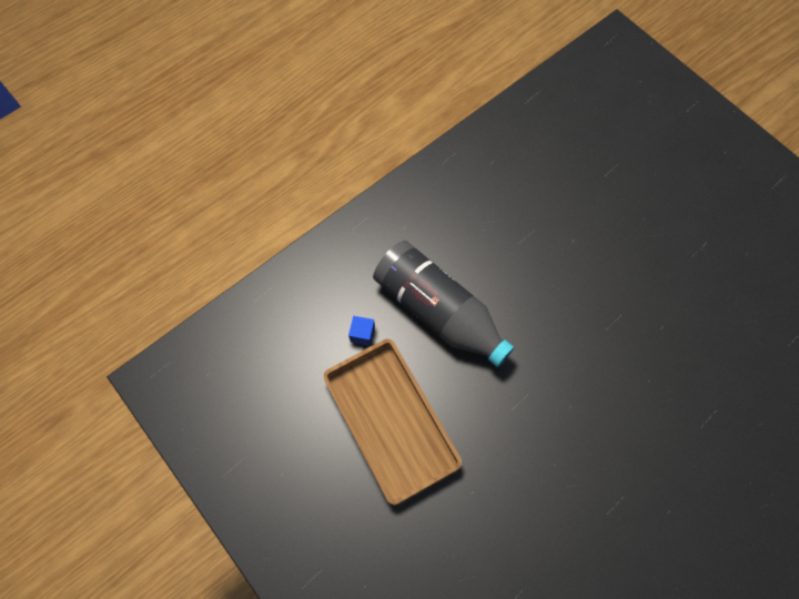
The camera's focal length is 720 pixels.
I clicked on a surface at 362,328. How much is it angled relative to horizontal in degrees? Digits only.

0

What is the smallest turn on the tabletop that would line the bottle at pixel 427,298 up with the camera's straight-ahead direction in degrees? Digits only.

43

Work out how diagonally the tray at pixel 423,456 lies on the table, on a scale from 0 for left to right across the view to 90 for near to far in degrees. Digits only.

61

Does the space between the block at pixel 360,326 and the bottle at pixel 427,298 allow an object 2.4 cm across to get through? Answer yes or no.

Yes

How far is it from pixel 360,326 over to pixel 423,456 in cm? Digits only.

16.6

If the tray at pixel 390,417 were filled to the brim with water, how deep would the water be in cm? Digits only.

1.8

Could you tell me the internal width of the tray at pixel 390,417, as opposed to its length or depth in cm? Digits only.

8.3

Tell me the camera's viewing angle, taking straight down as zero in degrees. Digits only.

22

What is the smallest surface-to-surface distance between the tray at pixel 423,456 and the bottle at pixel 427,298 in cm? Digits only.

4.0

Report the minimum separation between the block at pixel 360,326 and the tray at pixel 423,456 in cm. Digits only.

0.7

